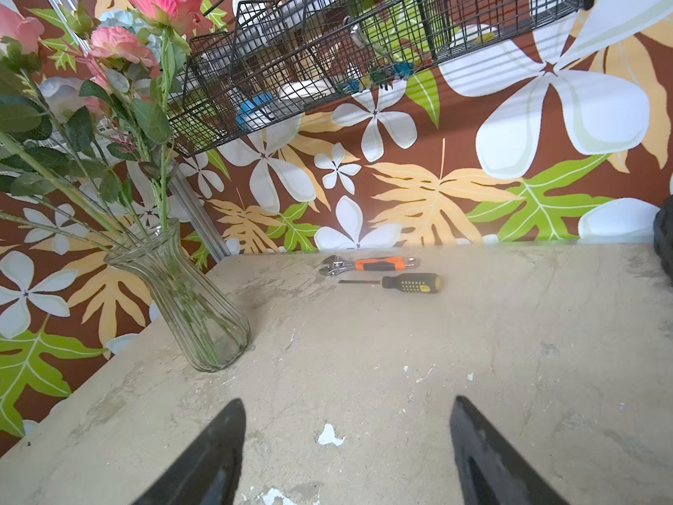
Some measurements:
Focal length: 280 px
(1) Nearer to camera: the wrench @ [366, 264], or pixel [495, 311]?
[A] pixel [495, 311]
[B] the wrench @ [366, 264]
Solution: A
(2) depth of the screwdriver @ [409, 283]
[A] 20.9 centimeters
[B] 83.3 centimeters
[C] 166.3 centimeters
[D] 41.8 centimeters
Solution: D
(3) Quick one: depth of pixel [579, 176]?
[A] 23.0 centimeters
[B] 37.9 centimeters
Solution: B
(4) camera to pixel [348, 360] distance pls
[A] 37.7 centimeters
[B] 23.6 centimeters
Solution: A
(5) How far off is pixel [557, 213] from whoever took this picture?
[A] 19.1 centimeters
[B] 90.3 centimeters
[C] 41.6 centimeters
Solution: C
